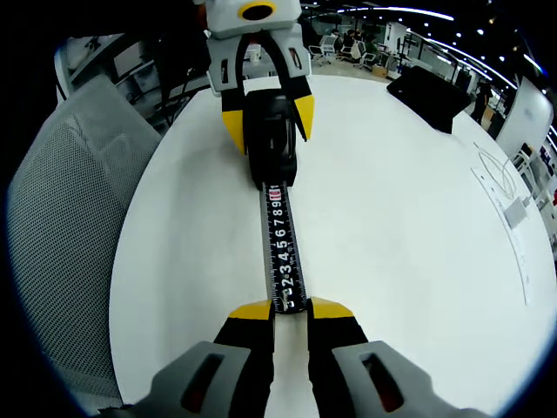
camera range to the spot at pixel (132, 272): 13 centimeters.
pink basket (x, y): No pink basket in this image.
